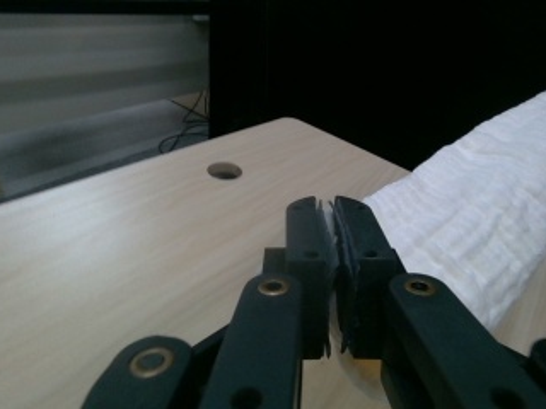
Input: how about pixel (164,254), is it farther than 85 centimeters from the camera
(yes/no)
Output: no
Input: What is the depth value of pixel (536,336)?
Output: 35.4 centimeters
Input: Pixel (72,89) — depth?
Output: 143.3 centimeters
